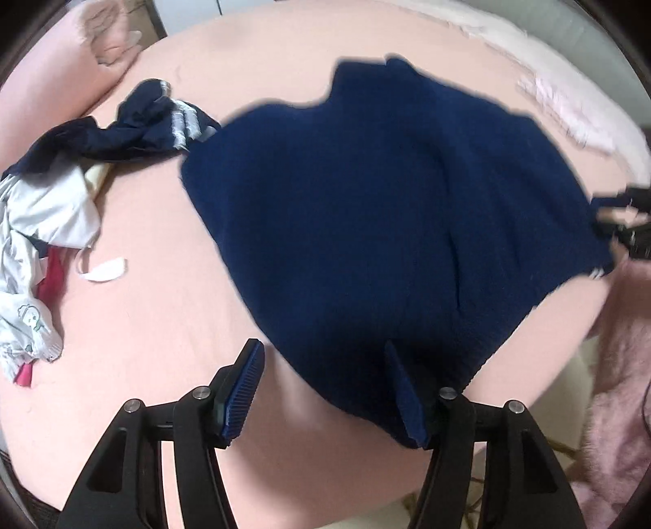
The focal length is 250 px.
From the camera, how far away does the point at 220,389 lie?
0.08m

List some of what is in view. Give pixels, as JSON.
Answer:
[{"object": "navy sweater", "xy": [387, 203]}, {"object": "white garment", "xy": [29, 326]}]

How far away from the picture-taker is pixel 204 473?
0.04 meters

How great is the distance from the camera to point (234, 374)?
0.294ft

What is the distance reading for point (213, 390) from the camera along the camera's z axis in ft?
0.25
